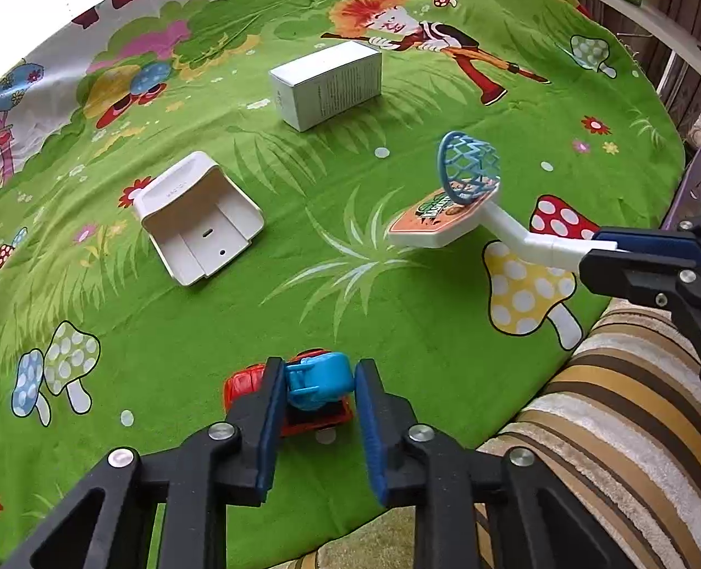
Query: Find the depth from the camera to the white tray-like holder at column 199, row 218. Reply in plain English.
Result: Relative to the camera, the white tray-like holder at column 199, row 218 sits at a depth of 19.8 cm.
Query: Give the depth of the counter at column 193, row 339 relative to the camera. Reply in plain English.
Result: The photo places the counter at column 193, row 339 at a depth of 17.0 cm.
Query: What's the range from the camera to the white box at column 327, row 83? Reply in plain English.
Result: In this image, the depth of the white box at column 327, row 83 is roughly 21.0 cm.
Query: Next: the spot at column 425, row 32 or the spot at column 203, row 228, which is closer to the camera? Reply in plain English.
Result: Of the spot at column 425, row 32 and the spot at column 203, row 228, the camera is closer to the spot at column 203, row 228.
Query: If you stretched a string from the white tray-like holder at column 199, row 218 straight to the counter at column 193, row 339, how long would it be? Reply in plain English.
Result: In the real scene, the white tray-like holder at column 199, row 218 and the counter at column 193, row 339 are separated by 7.9 cm, point to point.
